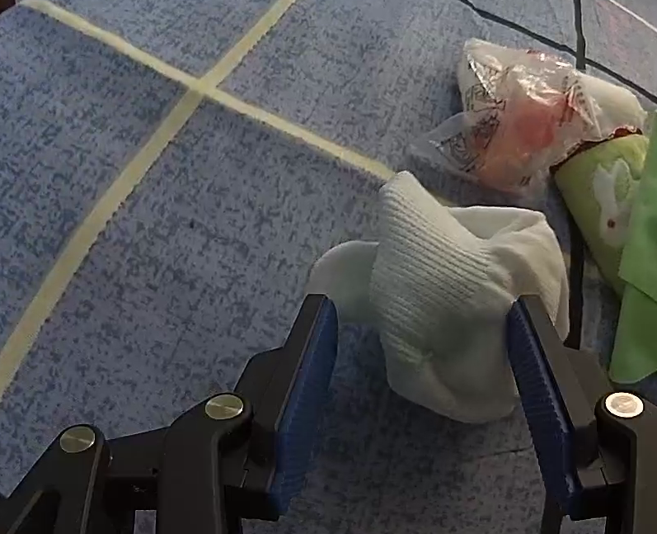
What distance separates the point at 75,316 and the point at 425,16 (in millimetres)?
223

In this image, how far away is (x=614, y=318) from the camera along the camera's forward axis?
0.176m

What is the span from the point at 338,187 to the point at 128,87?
0.089 m

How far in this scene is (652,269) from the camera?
155 mm

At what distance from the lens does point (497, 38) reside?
0.253 m

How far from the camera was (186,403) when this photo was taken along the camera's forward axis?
0.131m

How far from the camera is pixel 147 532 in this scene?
113 millimetres

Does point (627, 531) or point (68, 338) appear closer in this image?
point (627, 531)

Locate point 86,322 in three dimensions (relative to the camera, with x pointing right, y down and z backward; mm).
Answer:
(-69, 18, -134)

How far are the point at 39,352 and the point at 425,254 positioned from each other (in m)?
0.110

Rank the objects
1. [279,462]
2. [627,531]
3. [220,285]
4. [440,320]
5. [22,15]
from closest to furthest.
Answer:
1. [627,531]
2. [279,462]
3. [440,320]
4. [220,285]
5. [22,15]

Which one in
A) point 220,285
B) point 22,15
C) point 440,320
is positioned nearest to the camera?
point 440,320

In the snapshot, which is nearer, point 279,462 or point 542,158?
point 279,462

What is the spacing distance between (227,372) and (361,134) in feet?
0.345

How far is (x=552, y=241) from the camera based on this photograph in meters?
0.130

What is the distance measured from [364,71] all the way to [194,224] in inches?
4.21

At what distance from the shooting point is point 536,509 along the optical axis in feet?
0.442

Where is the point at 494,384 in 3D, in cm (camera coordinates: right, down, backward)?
(4.2, 3.2, -12.6)

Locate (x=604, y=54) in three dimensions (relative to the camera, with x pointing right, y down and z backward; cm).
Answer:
(18.2, -13.8, -27.9)

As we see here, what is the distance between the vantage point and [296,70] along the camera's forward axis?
201 mm

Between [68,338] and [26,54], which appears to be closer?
[68,338]

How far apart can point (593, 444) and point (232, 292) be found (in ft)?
0.351

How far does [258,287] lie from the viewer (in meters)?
0.152
